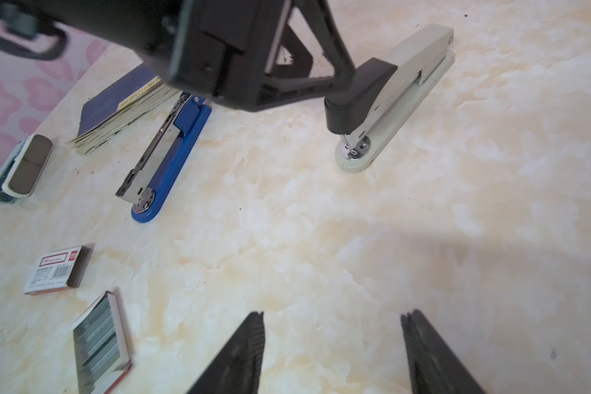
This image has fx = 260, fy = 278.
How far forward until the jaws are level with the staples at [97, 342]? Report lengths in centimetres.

Looks like 8.3 cm.

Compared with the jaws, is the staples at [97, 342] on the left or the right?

For the staples at [97, 342], it's left.

